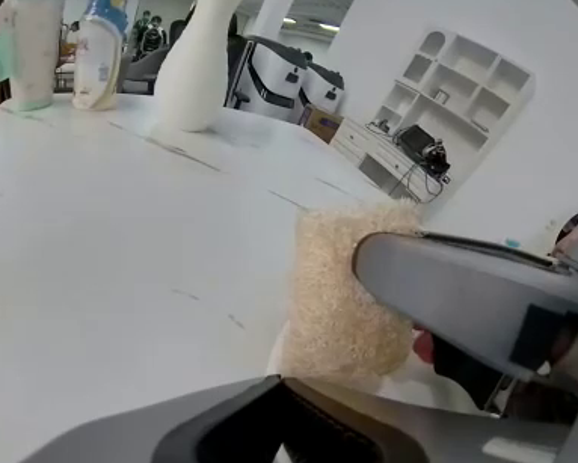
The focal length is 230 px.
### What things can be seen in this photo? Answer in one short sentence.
A gripper holding a tan sponge, a white table, a white vase-like object, bottles, and shelves against a wall.

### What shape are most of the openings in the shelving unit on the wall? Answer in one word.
Rectangular

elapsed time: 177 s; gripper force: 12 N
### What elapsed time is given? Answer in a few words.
177 s

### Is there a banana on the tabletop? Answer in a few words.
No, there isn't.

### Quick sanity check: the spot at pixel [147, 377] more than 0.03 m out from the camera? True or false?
True

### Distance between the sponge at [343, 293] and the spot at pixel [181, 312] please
Approximately 0.087 m

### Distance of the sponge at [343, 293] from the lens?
Approximately 0.102 m

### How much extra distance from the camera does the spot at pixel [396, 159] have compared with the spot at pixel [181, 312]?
Approximately 1.542 m

